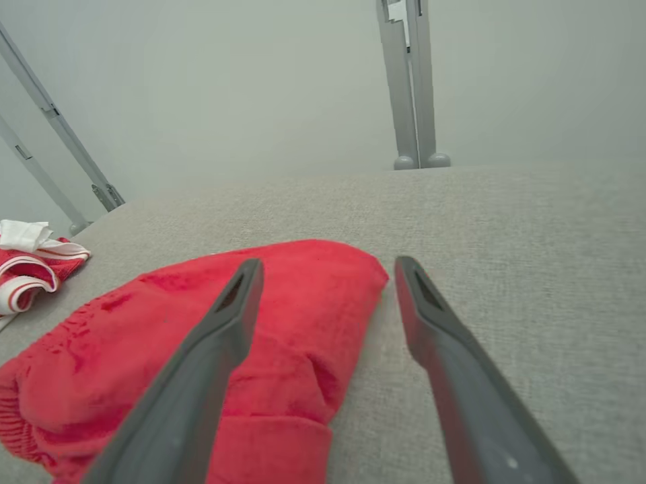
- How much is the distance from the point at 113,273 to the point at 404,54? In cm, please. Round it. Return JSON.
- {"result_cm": 53}
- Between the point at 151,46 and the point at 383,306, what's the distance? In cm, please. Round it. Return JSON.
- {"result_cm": 79}
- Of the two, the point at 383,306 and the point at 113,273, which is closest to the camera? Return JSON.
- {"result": "point at 383,306"}
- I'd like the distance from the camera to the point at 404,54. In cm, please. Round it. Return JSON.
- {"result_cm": 54}
